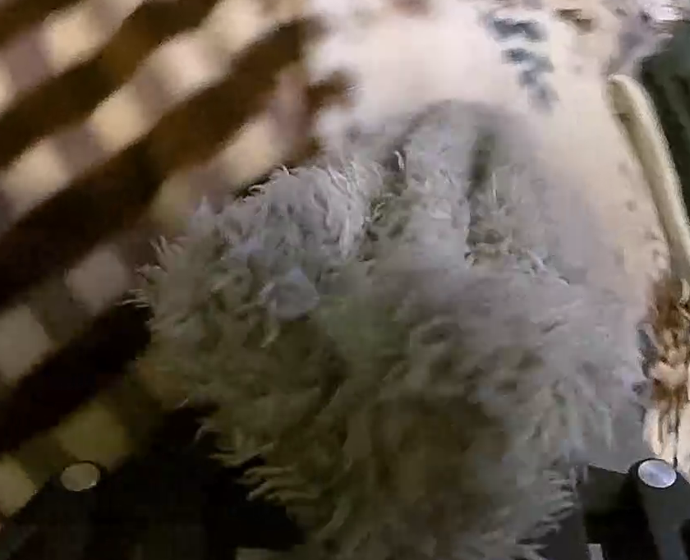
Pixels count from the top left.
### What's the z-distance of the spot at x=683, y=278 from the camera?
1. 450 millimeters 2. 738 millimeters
1.

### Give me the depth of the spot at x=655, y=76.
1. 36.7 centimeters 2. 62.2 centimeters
1.

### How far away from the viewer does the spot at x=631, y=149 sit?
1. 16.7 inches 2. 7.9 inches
1.

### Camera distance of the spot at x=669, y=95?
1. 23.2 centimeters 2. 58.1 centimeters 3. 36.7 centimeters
3.

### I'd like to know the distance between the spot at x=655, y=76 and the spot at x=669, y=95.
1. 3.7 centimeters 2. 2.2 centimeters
2.

